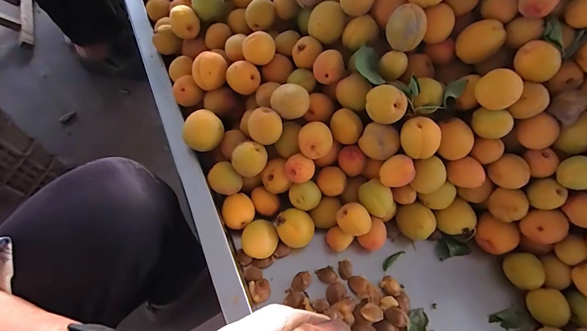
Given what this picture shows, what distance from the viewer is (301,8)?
0.369 meters

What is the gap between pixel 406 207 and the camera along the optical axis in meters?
0.362

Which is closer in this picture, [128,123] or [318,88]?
[318,88]

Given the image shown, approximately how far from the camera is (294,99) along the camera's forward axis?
12.34 inches

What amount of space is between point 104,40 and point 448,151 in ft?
3.032

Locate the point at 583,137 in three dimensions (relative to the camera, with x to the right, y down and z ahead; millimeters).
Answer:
(292, -28, 308)

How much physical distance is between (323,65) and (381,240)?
0.676ft

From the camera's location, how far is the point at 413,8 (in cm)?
30.4

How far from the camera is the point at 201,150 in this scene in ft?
1.126

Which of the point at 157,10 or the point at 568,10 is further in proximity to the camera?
the point at 157,10

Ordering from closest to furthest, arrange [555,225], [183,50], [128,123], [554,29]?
[554,29] < [555,225] < [183,50] < [128,123]

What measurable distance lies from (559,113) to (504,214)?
0.384ft

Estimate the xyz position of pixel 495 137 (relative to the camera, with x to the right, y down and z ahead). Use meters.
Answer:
(0.209, -0.029, 0.317)

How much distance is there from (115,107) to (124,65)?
128 mm

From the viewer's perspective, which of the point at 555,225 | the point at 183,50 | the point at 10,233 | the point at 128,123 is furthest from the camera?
the point at 128,123

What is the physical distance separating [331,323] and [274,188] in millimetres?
159

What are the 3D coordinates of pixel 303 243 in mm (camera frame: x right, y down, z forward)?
(11, 87, 344)

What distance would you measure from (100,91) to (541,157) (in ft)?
3.415

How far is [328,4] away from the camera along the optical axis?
339mm

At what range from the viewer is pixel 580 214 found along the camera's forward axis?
1.056 ft

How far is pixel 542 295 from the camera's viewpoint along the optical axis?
34.4 cm

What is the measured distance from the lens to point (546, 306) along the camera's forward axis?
0.340 metres

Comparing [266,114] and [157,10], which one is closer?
[266,114]
